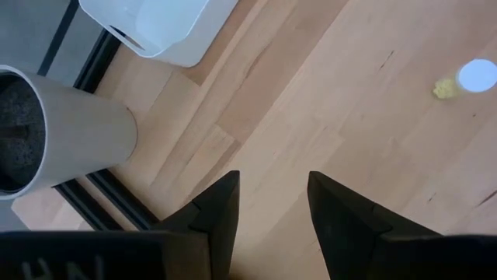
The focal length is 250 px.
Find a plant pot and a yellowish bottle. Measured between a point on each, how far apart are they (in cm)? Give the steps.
Plant pot: pixel (73, 128), depth: about 25.9 cm
Yellowish bottle: pixel (474, 80), depth: about 20.4 cm
Difference in the image plane: about 37.0 cm
Depth difference = 25.9 - 20.4 = 5.5 cm
Straight-line distance = sqrt(difference in the image plane^2 + depth difference^2) = sqrt(37.0^2 + 5.5^2) = 37.4 cm
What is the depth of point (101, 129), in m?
0.300
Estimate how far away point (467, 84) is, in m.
0.206
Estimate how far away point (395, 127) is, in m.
0.276
